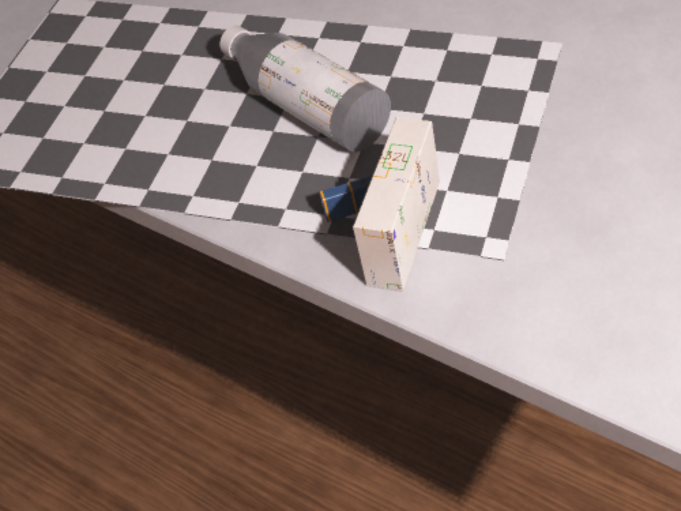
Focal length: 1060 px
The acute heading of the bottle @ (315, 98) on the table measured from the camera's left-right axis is 46 degrees.
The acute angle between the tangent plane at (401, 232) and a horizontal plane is 90 degrees.
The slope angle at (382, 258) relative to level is 90 degrees.
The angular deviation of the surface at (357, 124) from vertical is 0 degrees.
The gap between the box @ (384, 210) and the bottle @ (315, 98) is 5.2 centimeters.
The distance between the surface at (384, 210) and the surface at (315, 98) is 16.8 centimeters.
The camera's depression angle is 50 degrees.
